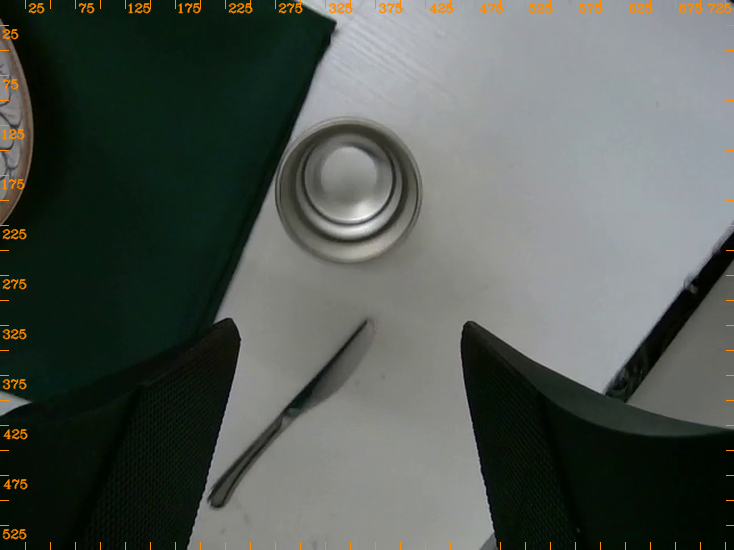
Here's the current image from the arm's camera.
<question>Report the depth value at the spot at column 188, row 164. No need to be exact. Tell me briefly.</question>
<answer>12 inches, roughly.</answer>
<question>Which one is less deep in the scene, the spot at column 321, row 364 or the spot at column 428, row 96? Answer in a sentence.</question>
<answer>The closer one is the spot at column 428, row 96.</answer>
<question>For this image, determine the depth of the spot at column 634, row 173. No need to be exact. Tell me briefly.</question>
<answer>13 inches.</answer>
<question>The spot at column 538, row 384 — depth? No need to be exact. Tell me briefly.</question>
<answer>Approximately 4 inches.</answer>
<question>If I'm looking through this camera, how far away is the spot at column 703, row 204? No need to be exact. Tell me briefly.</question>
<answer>Around 13 inches.</answer>
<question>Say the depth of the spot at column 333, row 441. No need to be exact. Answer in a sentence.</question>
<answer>The depth is 15 inches.</answer>
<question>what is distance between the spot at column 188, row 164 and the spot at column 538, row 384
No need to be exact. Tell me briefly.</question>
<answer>Straight line: 11 inches.</answer>
